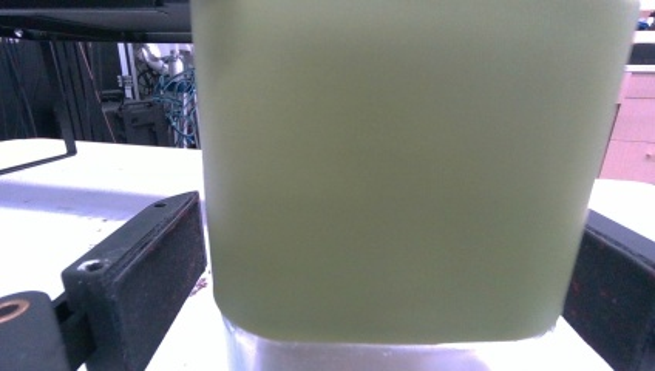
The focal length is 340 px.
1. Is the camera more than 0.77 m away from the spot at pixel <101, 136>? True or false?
true
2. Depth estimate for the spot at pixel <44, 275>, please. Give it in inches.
about 7.4 in
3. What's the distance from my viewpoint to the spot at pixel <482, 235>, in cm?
about 3.9 cm
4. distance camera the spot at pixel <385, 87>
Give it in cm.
about 3.5 cm
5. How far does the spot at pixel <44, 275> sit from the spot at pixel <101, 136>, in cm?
about 132.5 cm
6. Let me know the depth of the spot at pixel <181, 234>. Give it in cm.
about 8.1 cm
